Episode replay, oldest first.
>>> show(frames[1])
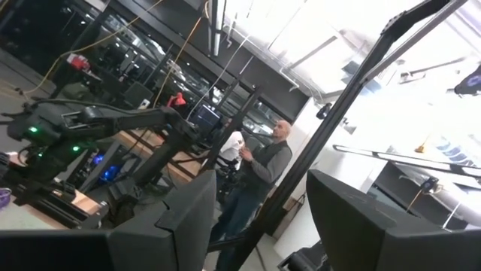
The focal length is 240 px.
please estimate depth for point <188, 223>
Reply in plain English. Estimated at 0.07 metres.
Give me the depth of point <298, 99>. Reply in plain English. It's about 4.88 metres away.
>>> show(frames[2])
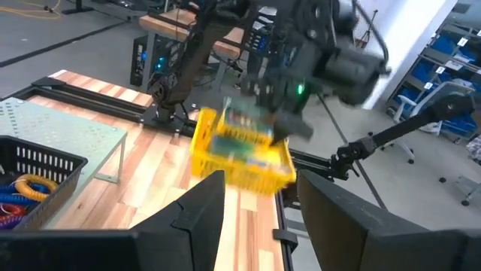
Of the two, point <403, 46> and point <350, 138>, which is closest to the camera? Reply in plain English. That's point <350, 138>.
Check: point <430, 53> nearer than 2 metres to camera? Nope
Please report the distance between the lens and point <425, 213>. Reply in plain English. Maybe 2.43 metres.
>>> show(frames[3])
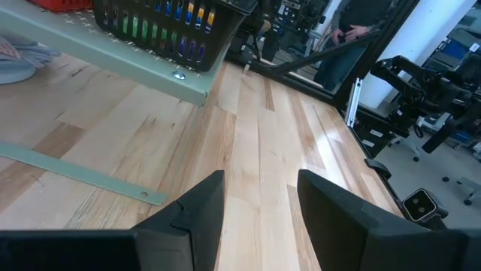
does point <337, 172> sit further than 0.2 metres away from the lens Yep
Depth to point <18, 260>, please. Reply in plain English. About 0.04 metres.
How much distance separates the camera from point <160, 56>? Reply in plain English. About 0.19 metres from the camera.
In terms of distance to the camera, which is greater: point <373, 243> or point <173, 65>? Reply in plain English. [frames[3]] Probably point <173, 65>.
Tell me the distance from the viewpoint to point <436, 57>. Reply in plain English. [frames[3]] The camera is 4.78 metres from point <436, 57>.
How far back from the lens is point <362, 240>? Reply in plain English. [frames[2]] About 0.06 metres from the camera.
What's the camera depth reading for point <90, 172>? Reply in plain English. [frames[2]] About 0.38 metres.
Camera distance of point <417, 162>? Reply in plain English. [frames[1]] I'd estimate 2.91 metres.
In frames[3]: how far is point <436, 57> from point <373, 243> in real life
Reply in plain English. I get 6.29 metres.
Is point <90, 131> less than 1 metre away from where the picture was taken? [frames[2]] Yep
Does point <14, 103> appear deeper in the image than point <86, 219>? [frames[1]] Yep
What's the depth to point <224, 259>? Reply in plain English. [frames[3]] Depth: 0.23 metres.
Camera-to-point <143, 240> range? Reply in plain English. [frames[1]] Close to 0.04 metres.
